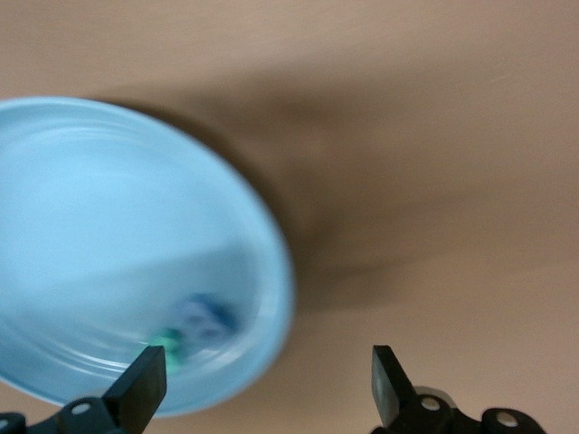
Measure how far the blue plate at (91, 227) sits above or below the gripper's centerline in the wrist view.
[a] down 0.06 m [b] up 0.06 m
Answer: [b] up 0.06 m
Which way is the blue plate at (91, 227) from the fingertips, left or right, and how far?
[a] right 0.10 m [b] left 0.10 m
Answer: [b] left 0.10 m
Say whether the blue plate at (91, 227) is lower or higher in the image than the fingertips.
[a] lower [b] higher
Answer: [b] higher
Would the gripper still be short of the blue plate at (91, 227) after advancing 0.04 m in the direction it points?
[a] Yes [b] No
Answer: [b] No
